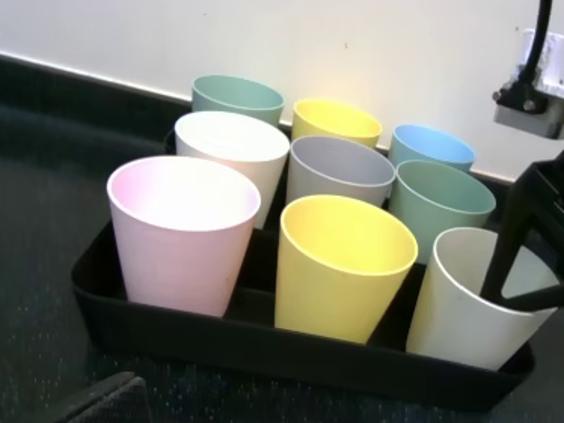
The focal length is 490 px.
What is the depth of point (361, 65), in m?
0.548
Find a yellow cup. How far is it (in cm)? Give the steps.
Position in the image: (350, 247)
Opposite edges: (330, 335), (355, 199)
Span in the image = sqrt((355 - 330)^2 + (335 - 199)^2) = 138 px
Physical span: about 9.0 cm
Distance from the camera = focal length * physical span / span in the image = 490 * 9.0 / 138 = 32.0 cm
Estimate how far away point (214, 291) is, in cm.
28.8
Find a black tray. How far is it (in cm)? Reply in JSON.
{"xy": [236, 342], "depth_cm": 28.6}
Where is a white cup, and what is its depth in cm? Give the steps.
Position in the image: (229, 139)
Opposite edges: (196, 111), (277, 186)
Span in the image = sqrt((277 - 196)^2 + (186 - 111)^2) = 110 px
Physical span: about 8.4 cm
Distance from the camera = focal length * physical span / span in the image = 490 * 8.4 / 110 = 37.4 cm
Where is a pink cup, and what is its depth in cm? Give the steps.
Position in the image: (186, 202)
Opposite edges: (163, 305), (190, 159)
Span in the image = sqrt((190 - 163)^2 + (305 - 159)^2) = 148 px
Physical span: about 9.1 cm
Distance from the camera = focal length * physical span / span in the image = 490 * 9.1 / 148 = 30.1 cm
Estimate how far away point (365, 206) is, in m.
0.316
